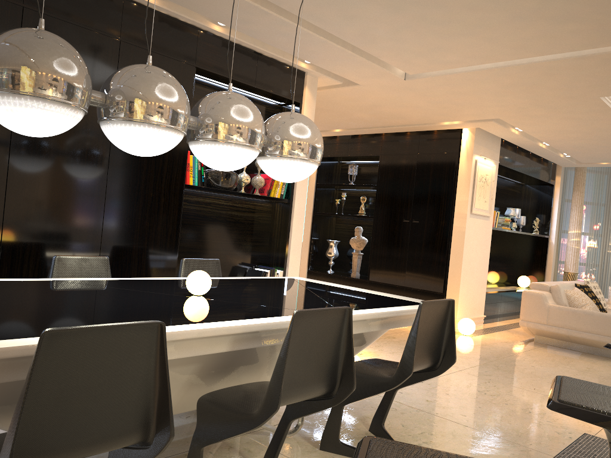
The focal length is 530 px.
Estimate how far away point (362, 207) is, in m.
8.279
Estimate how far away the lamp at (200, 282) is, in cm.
264.3
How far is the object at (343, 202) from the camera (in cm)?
859.6
